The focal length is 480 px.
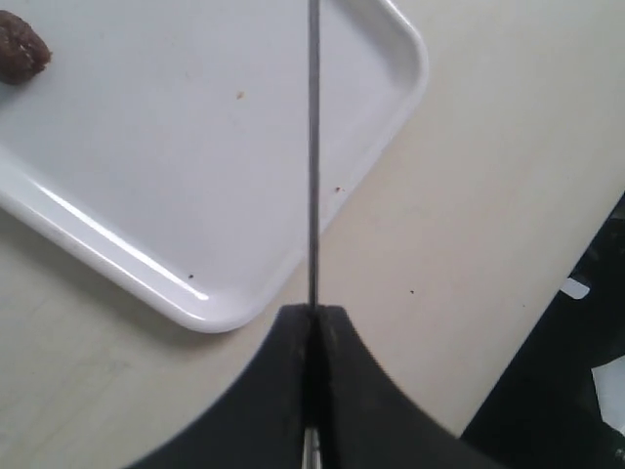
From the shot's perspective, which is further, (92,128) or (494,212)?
(494,212)

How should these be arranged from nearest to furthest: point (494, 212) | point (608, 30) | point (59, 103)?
point (59, 103)
point (494, 212)
point (608, 30)

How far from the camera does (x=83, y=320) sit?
22.2 cm

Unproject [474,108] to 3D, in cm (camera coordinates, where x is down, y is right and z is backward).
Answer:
(-6.1, 9.7, -28.8)

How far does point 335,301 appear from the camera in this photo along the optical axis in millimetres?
265

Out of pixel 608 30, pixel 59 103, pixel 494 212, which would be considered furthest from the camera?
pixel 608 30

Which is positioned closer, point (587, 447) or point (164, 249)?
point (164, 249)

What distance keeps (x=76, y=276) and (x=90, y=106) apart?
0.250ft

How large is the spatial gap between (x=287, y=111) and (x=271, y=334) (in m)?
0.169

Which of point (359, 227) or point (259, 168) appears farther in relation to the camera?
point (359, 227)

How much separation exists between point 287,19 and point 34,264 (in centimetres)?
16.6

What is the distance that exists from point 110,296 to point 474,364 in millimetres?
215

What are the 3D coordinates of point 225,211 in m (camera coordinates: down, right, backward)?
(0.000, -0.043, -0.240)

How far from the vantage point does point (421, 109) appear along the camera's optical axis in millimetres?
276

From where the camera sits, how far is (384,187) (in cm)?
27.1

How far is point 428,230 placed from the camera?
28.2 cm

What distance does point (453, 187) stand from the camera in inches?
11.28

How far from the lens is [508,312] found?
30.6cm

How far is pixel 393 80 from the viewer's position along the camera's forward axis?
26.7 cm

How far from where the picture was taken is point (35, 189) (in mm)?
209

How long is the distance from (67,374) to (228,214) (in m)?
0.102

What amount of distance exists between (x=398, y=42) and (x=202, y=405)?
0.216 metres

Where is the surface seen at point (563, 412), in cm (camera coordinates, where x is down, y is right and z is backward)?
(14.1, 17.8, -34.1)
